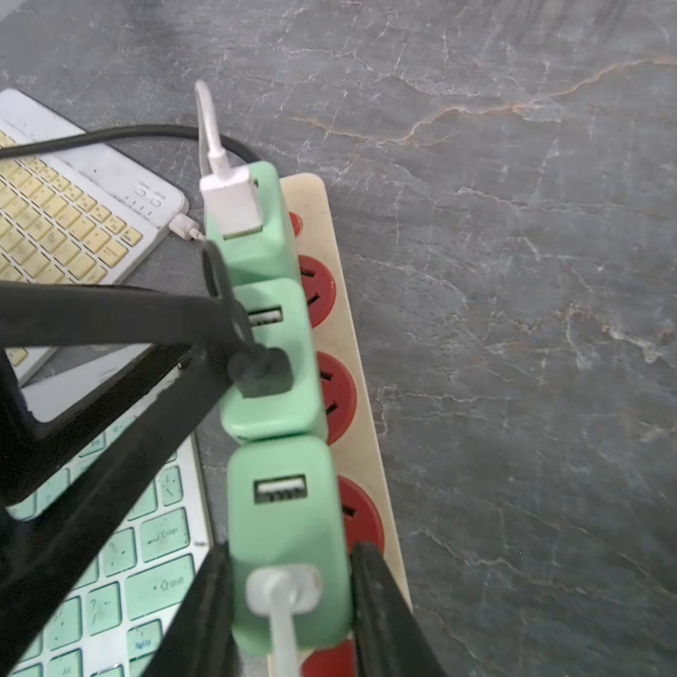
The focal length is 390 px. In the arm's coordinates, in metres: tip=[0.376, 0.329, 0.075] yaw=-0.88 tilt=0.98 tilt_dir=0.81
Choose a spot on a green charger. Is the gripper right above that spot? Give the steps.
Green charger: at (286, 528)
Spot straight below the gripper: (294, 563)
Offset right in the image ≈ 0.000 m
Offset up in the image ≈ 0.006 m
Image right, in the arm's axes = (cos(yaw), sin(yaw)) = (cos(-0.88), sin(-0.88)) = (0.637, -0.771)
Image up, in the arm's axes = (-sin(yaw), cos(yaw)) = (0.771, 0.637)
Move = offset right × image right + offset up × image up = 0.000 × (0.637, -0.771) + 0.006 × (0.771, 0.637) = (0.005, 0.004) m
Target = tip + move = (0.376, 0.329) + (0.005, 0.004) = (0.381, 0.333) m
Length of the move = √(0.005² + 0.004²) = 0.006 m
Lined up (within 0.02 m)? 0.006 < 0.02, so yes
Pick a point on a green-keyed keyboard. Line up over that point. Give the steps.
Green-keyed keyboard: at (98, 643)
Spot straight below the gripper: (294, 563)
Offset right in the image ≈ -0.087 m
Offset up in the image ≈ -0.025 m
Image right, in the arm's axes = (cos(yaw), sin(yaw)) = (cos(-0.88), sin(-0.88)) = (0.637, -0.771)
Image up, in the arm's axes = (-sin(yaw), cos(yaw)) = (0.771, 0.637)
Move = offset right × image right + offset up × image up = -0.087 × (0.637, -0.771) + (-0.025) × (0.771, 0.637) = (-0.075, 0.051) m
Target = tip + move = (0.376, 0.329) + (-0.075, 0.051) = (0.301, 0.380) m
Length of the move = √((-0.075)² + 0.051²) = 0.091 m
Already lined up (within 0.02 m)? 0.091 ≥ 0.02, so no
